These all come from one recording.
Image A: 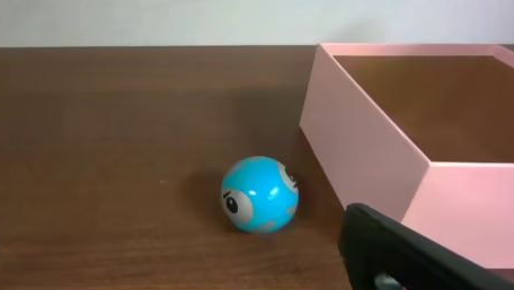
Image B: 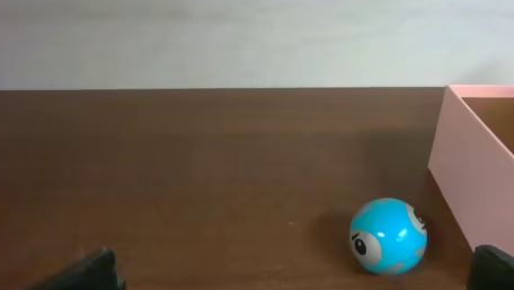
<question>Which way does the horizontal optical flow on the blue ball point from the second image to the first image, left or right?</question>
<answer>Left</answer>
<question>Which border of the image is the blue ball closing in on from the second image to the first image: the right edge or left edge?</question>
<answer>Left edge</answer>
